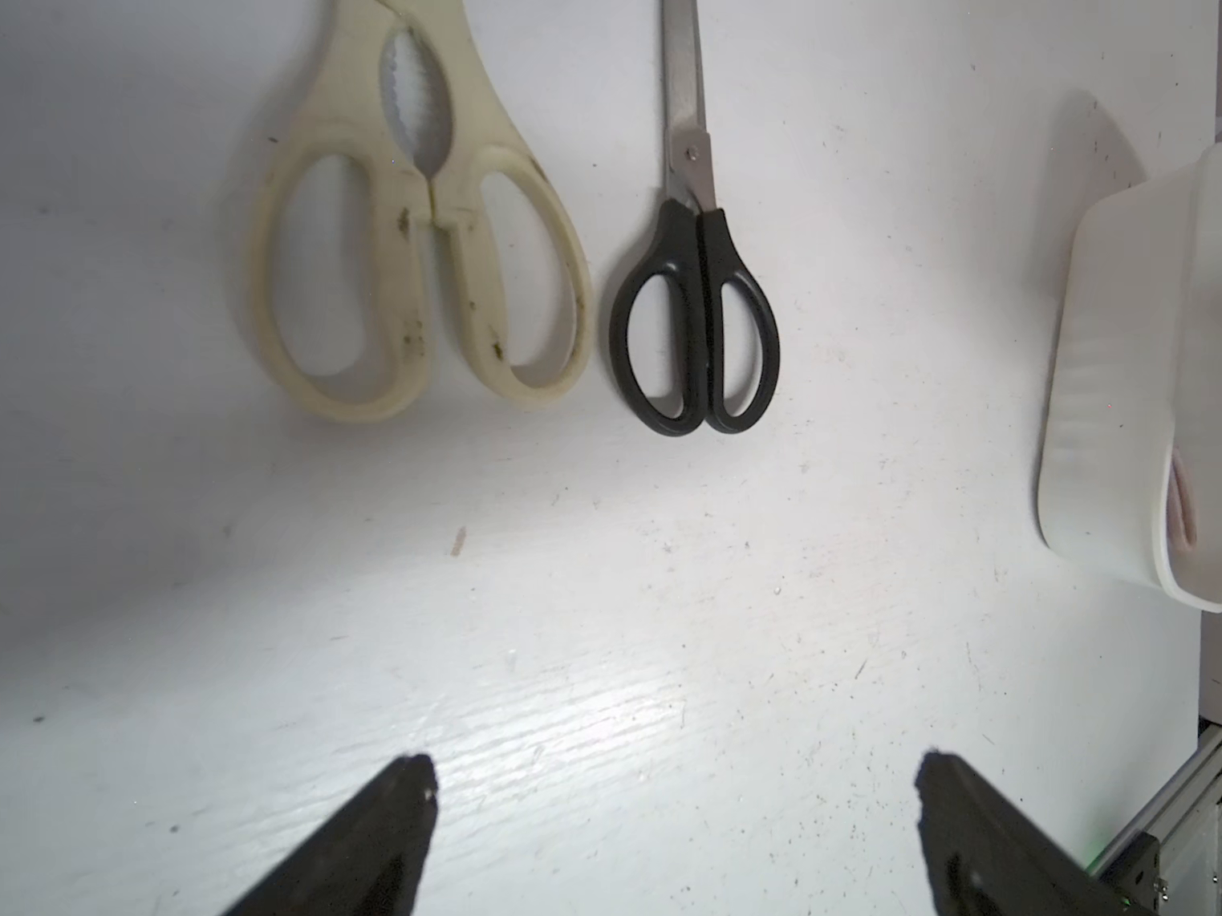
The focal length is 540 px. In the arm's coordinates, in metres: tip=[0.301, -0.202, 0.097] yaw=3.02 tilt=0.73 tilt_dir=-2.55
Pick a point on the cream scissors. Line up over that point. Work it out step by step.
Cream scissors: pixel (337, 125)
Where the gripper would land: (525, 645)
Error right in the image ≈ -0.048 m
Error up in the image ≈ 0.126 m
Image right, in the arm's axes = (cos(yaw), sin(yaw)) = (cos(3.02), sin(3.02)) = (-0.993, 0.121)
Image up, in the arm's axes = (-sin(yaw), cos(yaw)) = (-0.121, -0.993)
Move = error right × image right + error up × image up = -0.048 × (-0.993, 0.121) + 0.126 × (-0.121, -0.993) = (0.032, -0.131) m
Target = tip + move = (0.301, -0.202) + (0.032, -0.131) = (0.333, -0.333) m
Distance to move = √(0.032² + (-0.131)²) = 0.135 m
Lined up already (within 0.02 m)? 0.135 ≥ 0.02, so no
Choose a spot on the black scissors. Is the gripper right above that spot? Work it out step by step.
Black scissors: pixel (696, 258)
Where the gripper would land: (525, 645)
Error right in the image ≈ 0.054 m
Error up in the image ≈ 0.116 m
Image right, in the arm's axes = (cos(yaw), sin(yaw)) = (cos(3.02), sin(3.02)) = (-0.993, 0.121)
Image up, in the arm's axes = (-sin(yaw), cos(yaw)) = (-0.121, -0.993)
Move = error right × image right + error up × image up = 0.054 × (-0.993, 0.121) + 0.116 × (-0.121, -0.993) = (-0.068, -0.109) m
Target = tip + move = (0.301, -0.202) + (-0.068, -0.109) = (0.233, -0.311) m
Distance to move = √((-0.068)² + (-0.109)²) = 0.128 m
Lined up (within 0.02 m)? 0.128 ≥ 0.02, so no
